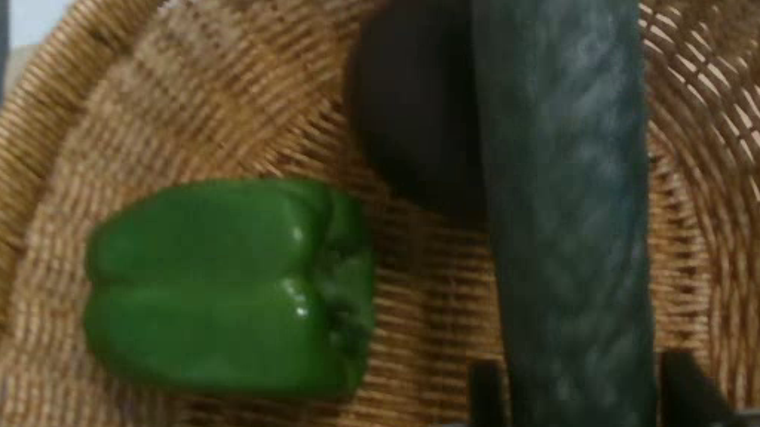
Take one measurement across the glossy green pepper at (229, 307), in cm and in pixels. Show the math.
Actual size ~ 6.1 cm
Endpoints: (227, 394), (233, 180)
Apparent size = sqrt((233 - 227)**2 + (394 - 180)**2) = 214 px
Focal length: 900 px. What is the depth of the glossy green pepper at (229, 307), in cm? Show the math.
Distance from the camera = focal length * actual size / apparent size = 900 * 6.1 / 214 = 25.7 cm
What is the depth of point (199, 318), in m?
0.26
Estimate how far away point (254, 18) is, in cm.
30.3
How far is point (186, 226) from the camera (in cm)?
26.1
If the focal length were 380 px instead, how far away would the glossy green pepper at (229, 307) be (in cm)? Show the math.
Distance from the camera = focal length * actual size / apparent size = 380 * 6.1 / 214 = 10.8 cm
